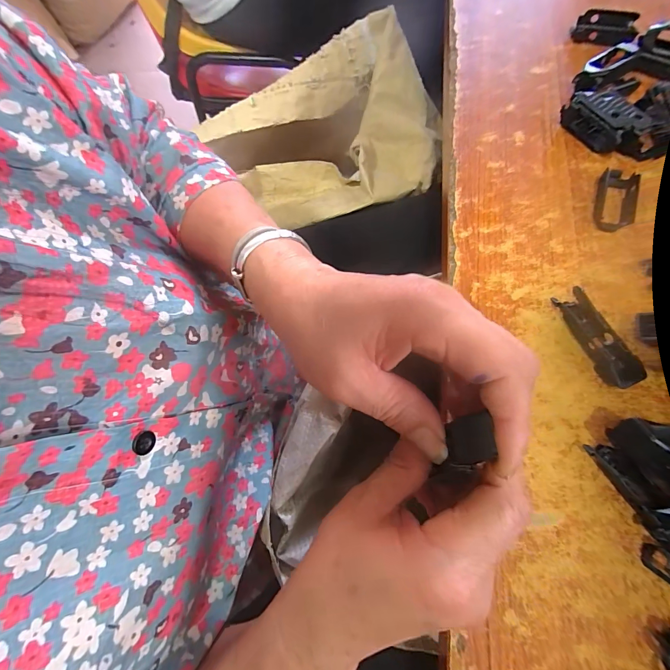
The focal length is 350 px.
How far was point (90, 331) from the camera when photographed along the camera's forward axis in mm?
151

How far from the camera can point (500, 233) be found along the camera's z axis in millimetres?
261

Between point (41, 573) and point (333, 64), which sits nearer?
point (41, 573)

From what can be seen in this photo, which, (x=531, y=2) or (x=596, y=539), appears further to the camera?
(x=531, y=2)

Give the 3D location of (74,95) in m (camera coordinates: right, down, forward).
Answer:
(-0.130, -0.120, 0.173)

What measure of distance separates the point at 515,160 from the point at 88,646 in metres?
0.39

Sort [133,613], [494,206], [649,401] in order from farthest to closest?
[494,206] → [649,401] → [133,613]

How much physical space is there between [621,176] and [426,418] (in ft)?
0.84

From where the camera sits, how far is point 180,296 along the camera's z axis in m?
0.20

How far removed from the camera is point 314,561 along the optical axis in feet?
0.54

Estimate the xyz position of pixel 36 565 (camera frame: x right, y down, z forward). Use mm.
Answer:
(-121, 93, 141)

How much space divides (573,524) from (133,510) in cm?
24.3

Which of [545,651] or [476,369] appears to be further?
[545,651]

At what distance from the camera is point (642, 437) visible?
0.608 feet

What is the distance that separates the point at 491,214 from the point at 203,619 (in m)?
0.35

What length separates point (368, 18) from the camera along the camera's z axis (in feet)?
1.54

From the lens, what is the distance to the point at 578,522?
203mm

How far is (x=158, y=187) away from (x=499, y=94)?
0.942ft

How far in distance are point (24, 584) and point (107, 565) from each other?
0.099 ft

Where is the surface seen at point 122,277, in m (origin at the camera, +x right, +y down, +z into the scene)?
(-0.103, -0.028, 0.168)

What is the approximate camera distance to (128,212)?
0.20 meters

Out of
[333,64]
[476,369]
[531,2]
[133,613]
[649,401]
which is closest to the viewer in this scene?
[476,369]

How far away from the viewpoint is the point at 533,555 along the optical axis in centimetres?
20.2
